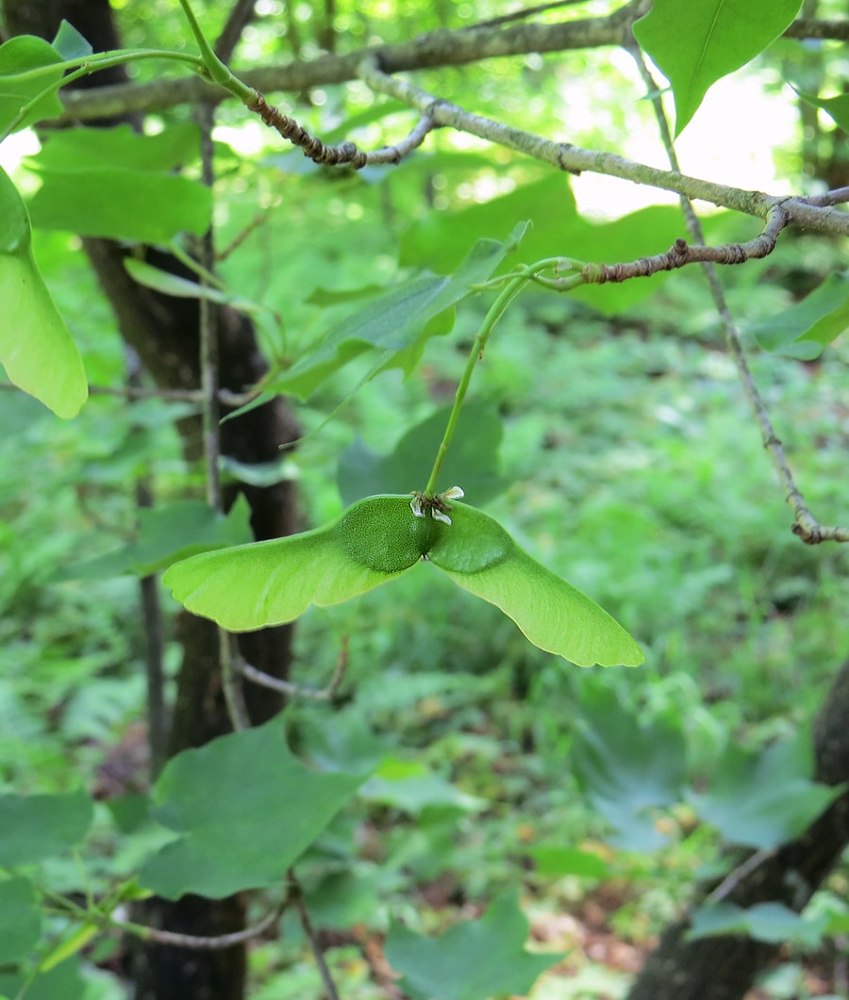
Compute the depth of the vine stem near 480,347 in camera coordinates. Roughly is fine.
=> 0.21 m
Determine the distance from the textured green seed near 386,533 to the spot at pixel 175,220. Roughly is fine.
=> 0.15 m
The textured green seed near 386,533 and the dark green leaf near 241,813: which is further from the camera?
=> the dark green leaf
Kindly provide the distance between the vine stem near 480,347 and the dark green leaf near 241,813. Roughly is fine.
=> 0.16 m
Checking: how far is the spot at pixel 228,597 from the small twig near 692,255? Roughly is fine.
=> 0.09 m
